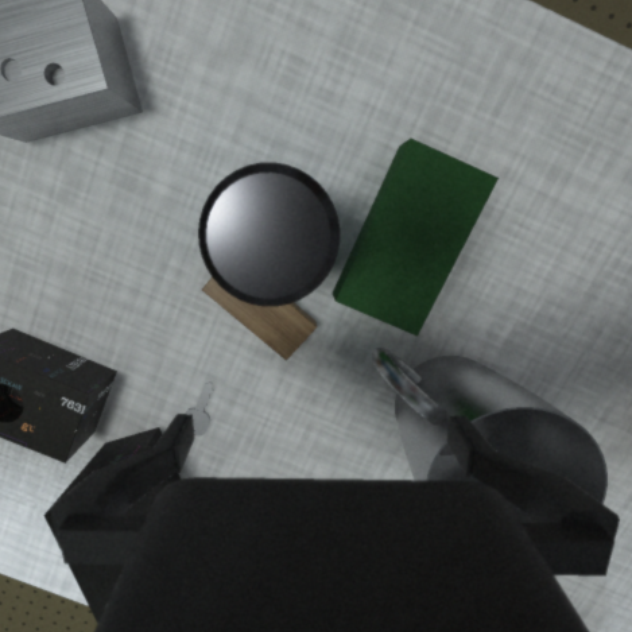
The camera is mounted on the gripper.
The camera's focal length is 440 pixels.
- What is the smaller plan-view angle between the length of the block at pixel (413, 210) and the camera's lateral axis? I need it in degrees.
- ~66°.
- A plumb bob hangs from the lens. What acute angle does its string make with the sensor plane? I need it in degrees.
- ~77°.
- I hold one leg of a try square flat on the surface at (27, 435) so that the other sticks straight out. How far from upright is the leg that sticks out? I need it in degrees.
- ~0°.
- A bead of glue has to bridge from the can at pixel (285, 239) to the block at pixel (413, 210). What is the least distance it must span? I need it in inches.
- ~0.9 inches.
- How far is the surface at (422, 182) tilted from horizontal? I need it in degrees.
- ~0°.
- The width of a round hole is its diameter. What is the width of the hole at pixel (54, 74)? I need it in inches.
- ~0.4 inches.
